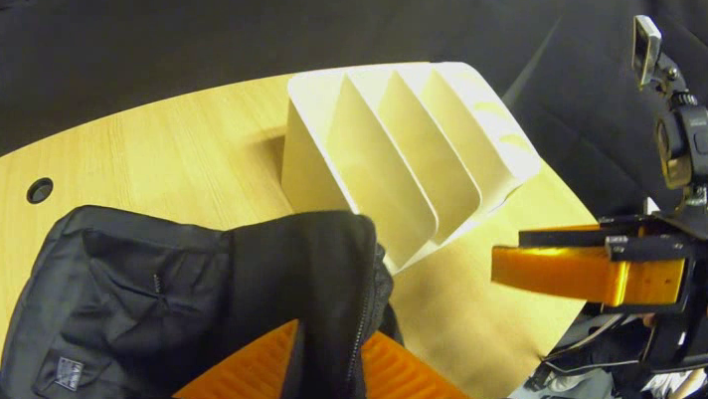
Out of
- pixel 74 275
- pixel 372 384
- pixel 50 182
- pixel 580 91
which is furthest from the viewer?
pixel 580 91

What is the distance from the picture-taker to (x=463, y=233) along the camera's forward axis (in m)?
0.508

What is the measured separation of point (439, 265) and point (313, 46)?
1.770ft

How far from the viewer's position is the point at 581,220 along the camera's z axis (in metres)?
0.616

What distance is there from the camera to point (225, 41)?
0.472m

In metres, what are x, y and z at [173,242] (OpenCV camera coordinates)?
(-0.198, 0.054, 0.307)

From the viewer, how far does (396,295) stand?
16.25 inches

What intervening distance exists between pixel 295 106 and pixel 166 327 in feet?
0.987

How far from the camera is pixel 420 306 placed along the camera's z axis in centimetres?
41.0

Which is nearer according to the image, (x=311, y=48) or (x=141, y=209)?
(x=141, y=209)

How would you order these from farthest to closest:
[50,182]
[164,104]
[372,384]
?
1. [164,104]
2. [50,182]
3. [372,384]

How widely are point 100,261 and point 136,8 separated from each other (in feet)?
1.334

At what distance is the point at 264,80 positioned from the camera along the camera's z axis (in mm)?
625

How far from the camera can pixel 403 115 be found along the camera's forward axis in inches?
17.03

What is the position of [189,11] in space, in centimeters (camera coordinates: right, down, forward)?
(-24.8, -34.1, 36.9)

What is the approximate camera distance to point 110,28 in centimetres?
30.6

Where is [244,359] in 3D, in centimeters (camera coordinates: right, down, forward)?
(-3.8, 6.6, 9.7)

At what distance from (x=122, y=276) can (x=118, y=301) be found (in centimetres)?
3.3

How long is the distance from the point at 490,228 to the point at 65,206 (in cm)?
71.6

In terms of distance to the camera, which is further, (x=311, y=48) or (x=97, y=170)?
(x=311, y=48)

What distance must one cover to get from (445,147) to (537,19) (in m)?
0.849

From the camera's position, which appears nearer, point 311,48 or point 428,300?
point 428,300

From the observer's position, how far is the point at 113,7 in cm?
27.5
